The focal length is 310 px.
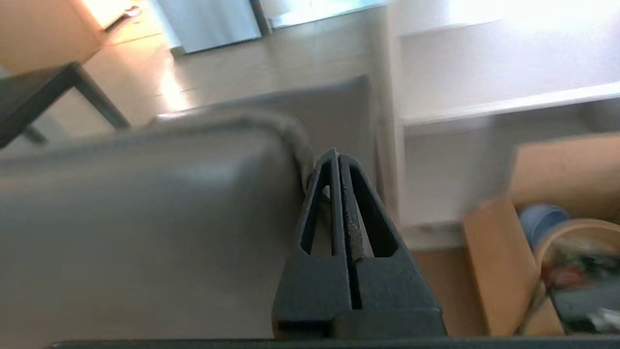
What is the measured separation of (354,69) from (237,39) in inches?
40.50

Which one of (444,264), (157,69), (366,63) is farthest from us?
(157,69)

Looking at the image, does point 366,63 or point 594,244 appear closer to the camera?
point 594,244

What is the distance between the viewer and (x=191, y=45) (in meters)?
2.17

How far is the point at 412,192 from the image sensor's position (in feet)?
2.75

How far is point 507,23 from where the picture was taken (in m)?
0.64

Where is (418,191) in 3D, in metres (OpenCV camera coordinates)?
(0.281, 0.042, 0.835)

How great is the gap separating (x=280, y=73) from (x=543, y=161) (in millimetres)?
1298

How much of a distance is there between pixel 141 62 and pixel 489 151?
88.74 inches

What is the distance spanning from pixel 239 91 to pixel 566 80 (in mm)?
1403

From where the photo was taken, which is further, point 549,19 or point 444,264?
point 444,264

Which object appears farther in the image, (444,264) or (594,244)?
(444,264)

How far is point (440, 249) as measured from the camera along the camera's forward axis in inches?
32.95

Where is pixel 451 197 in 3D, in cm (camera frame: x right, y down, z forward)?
(35.6, 5.4, 80.7)

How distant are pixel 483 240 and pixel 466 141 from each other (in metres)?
0.33

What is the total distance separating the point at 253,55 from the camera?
185.1 cm

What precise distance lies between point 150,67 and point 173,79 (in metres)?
0.34

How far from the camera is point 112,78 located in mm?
2101

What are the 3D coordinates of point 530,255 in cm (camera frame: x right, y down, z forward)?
(40.4, 14.9, 57.6)

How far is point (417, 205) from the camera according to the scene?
0.81 meters

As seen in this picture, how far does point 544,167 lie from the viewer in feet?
2.11

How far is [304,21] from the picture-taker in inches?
79.30

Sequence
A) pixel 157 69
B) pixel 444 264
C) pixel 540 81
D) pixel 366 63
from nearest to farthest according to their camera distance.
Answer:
pixel 540 81 < pixel 444 264 < pixel 366 63 < pixel 157 69
